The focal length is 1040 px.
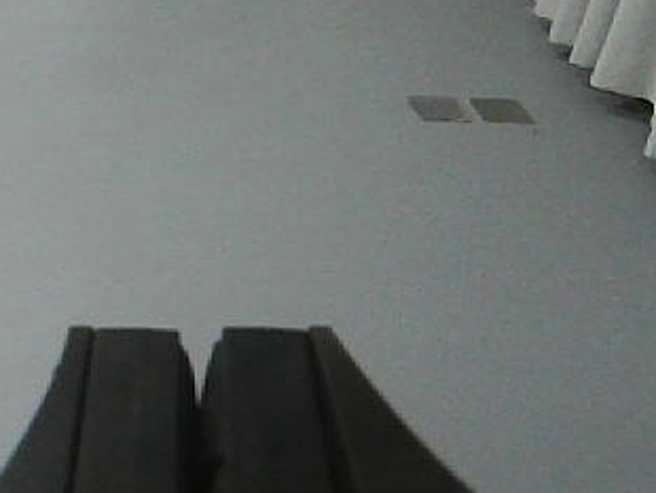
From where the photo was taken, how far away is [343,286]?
165.1 cm

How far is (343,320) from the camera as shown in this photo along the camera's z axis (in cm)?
157.3

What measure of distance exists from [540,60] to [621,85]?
0.932 feet

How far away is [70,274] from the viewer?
1.58 m

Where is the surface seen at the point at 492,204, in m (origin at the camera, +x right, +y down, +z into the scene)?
(0.289, -0.078, 1.909)

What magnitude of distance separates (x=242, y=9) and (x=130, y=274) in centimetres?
112.1

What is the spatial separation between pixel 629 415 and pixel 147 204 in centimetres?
80.5

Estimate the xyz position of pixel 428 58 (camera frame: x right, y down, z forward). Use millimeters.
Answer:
(232, -435, 2414)

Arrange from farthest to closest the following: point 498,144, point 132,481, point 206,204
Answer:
point 498,144 > point 206,204 > point 132,481

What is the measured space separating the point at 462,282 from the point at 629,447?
1.201ft

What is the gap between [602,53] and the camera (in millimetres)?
2239

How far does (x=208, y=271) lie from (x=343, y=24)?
42.77 inches

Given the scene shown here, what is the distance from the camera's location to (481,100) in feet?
7.41

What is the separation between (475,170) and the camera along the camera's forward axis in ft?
6.59

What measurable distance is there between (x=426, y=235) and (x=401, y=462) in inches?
66.70

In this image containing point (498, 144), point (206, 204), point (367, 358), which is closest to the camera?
point (367, 358)

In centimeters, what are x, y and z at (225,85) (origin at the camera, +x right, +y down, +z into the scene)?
(-21.4, -33.8, 216.7)

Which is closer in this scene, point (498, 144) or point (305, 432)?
point (305, 432)

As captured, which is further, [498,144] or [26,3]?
[26,3]

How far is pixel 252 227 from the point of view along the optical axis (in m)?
1.75

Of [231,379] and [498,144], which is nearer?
[231,379]

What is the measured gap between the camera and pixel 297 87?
2199 millimetres

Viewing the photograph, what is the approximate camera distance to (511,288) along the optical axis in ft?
5.60
